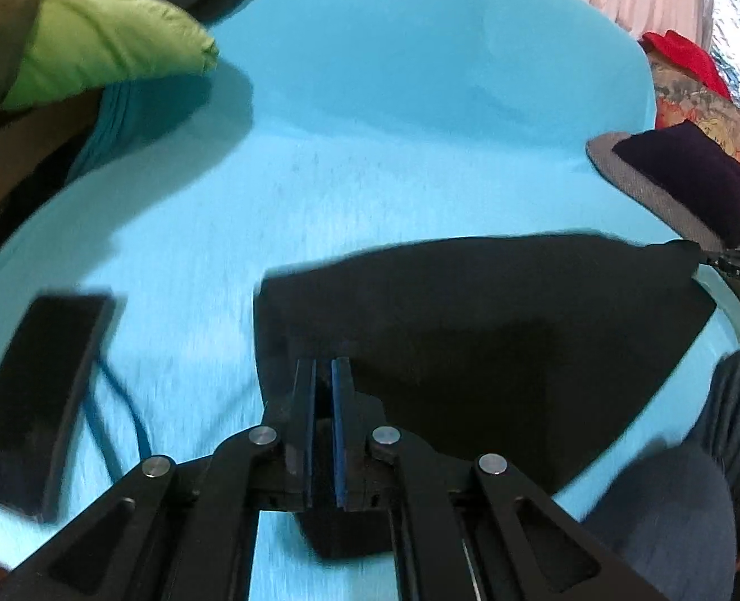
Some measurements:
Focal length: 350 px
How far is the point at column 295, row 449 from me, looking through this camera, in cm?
7.2
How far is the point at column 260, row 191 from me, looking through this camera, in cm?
33.3
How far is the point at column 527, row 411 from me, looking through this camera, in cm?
16.0
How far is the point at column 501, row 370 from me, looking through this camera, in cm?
17.4
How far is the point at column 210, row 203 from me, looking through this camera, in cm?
30.2
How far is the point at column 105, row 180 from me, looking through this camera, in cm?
31.8
